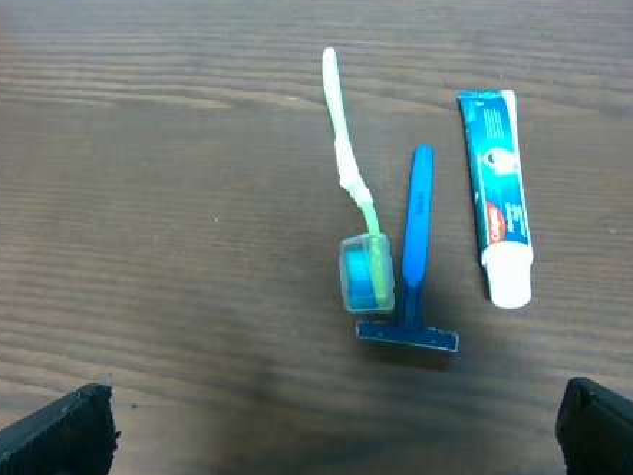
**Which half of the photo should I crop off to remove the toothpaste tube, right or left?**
right

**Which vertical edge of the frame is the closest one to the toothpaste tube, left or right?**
right

